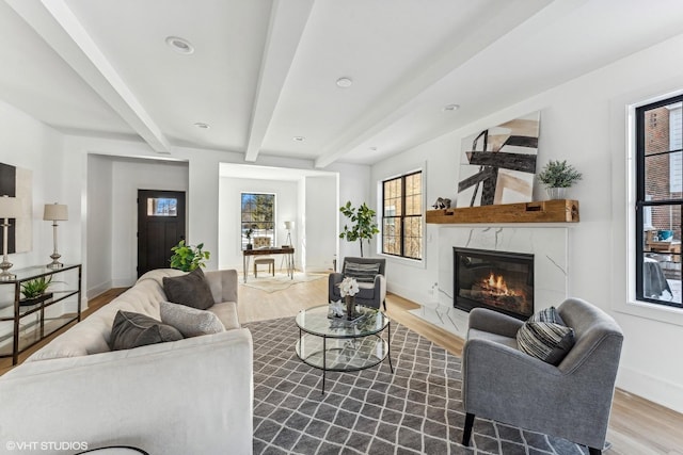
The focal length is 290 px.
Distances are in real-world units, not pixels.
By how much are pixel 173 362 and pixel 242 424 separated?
1.53 ft

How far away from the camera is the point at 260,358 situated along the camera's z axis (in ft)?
9.28

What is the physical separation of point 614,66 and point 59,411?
418cm

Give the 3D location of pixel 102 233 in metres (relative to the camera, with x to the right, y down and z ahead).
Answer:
(-4.58, 0.12, 5.53)

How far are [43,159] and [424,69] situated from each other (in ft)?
16.6

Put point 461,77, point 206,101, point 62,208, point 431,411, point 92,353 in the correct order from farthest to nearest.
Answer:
point 62,208, point 206,101, point 461,77, point 431,411, point 92,353

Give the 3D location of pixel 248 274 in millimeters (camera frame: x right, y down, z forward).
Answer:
(-2508, 1261, 7734)

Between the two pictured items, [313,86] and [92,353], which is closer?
[92,353]

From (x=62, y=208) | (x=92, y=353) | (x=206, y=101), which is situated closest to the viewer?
(x=92, y=353)

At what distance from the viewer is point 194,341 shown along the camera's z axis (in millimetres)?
1457

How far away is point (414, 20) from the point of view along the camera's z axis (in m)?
1.92

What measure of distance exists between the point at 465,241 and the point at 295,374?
268 centimetres

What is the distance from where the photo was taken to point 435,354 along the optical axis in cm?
292

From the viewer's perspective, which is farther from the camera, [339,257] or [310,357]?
[339,257]

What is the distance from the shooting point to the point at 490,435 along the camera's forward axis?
5.95 ft

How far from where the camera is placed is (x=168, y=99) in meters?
3.17

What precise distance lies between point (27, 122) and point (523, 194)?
235 inches

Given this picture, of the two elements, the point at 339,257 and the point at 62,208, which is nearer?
the point at 62,208

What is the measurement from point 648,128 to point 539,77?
36.4 inches

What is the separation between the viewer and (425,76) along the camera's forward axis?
2535 millimetres

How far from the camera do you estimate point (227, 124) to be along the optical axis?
12.7ft

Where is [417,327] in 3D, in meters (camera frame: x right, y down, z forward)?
(0.98, 1.28, 3.69)

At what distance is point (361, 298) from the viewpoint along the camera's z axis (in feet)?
13.1
